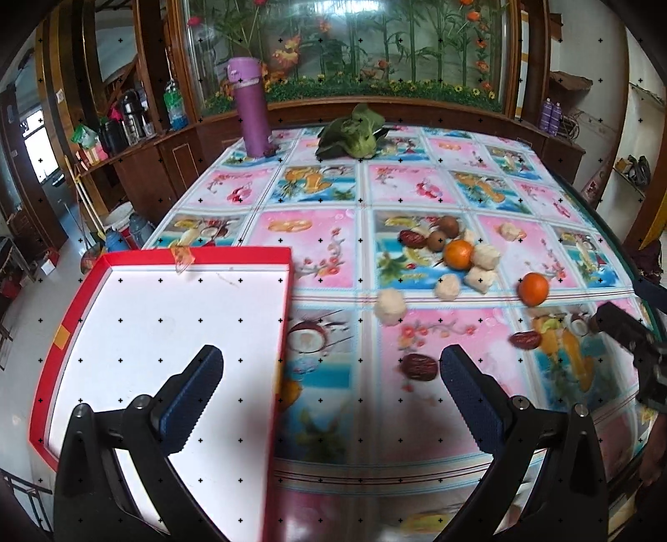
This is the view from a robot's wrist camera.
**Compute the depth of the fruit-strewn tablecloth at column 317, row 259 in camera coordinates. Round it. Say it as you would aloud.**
Twenty-six centimetres.

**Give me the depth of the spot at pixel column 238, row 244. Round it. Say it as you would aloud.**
Twenty-nine centimetres.

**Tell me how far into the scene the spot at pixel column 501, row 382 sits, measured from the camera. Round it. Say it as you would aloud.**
Sixteen centimetres.

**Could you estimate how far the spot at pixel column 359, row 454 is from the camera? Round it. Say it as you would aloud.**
Fourteen centimetres.

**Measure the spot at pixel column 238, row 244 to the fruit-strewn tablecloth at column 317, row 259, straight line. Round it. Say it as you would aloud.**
Ten centimetres.

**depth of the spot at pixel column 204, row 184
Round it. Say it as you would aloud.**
Forty centimetres.

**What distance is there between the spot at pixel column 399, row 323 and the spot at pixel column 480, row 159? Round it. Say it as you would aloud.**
Forty-six centimetres.

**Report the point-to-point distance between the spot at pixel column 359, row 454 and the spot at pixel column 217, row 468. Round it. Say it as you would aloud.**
Ten centimetres.

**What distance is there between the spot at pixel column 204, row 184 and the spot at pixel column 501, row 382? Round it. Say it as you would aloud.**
Fifty centimetres.

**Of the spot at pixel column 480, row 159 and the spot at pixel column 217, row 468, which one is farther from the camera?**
The spot at pixel column 480, row 159.

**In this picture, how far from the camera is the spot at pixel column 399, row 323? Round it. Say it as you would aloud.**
Twenty centimetres.

